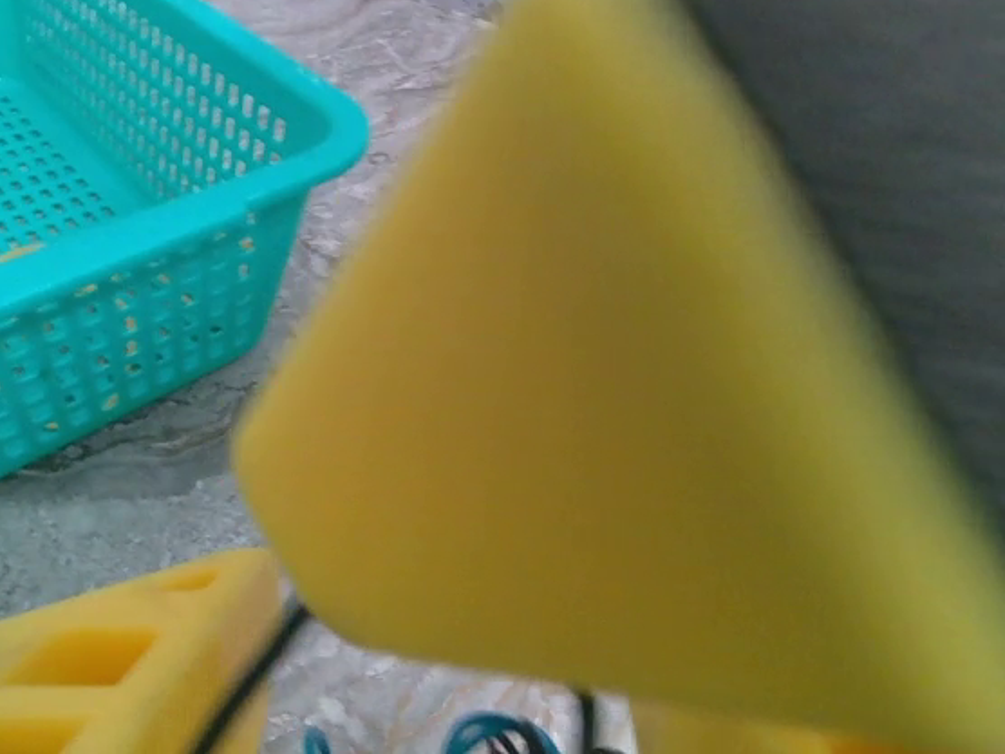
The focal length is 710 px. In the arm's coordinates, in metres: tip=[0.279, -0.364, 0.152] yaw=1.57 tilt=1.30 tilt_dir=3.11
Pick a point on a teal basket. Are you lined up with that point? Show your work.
Teal basket: at (98, 120)
Spot straight below the gripper: below the image
Error right in the image ≈ -0.171 m
Error up in the image ≈ 0.299 m
Image right, in the arm's axes = (cos(yaw), sin(yaw)) = (cos(1.57), sin(1.57)) = (0.001, 1.000)
Image up, in the arm's axes = (-sin(yaw), cos(yaw)) = (-1.000, 0.001)
Move = error right · image right + error up · image up = -0.171 · (0.001, 1.000) + 0.299 · (-1.000, 0.001) = (-0.299, -0.171) m
Target = tip + move = (0.279, -0.364) + (-0.299, -0.171) = (-0.020, -0.535) m
Length of the move = √((-0.299)² + (-0.171)²) = 0.344 m
Lined up (within 0.02 m)? 0.344 ≥ 0.02, so no
